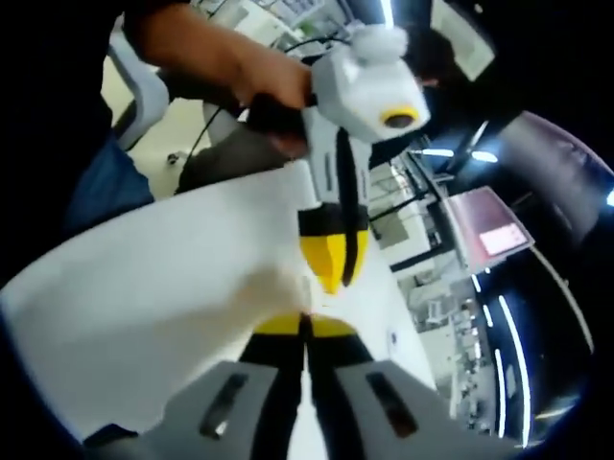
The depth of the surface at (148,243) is 9.1 centimeters.
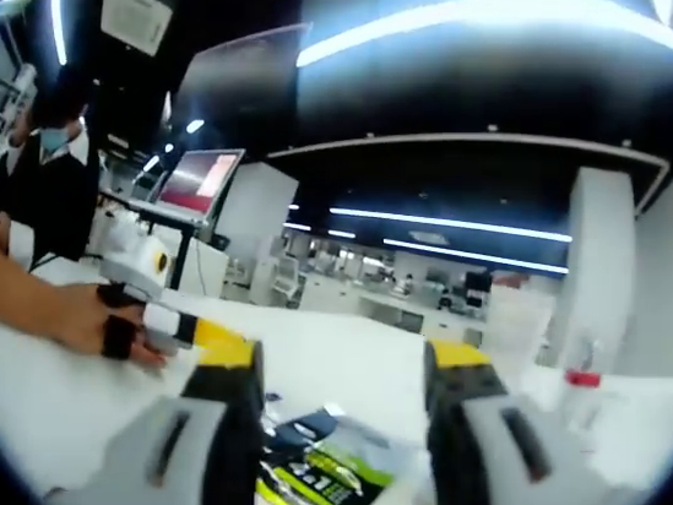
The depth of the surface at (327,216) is 591.4 centimeters.
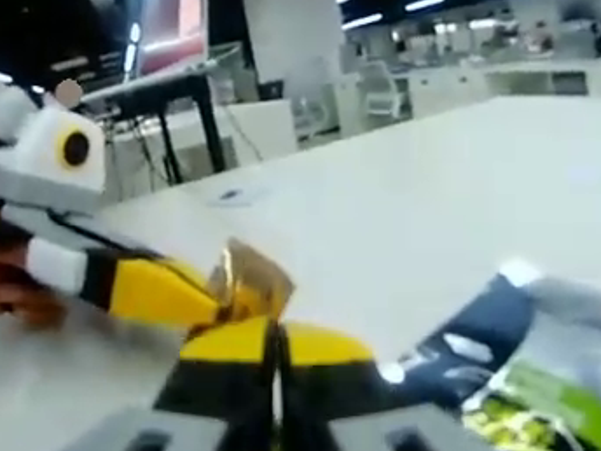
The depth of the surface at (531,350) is 12.5 centimeters.
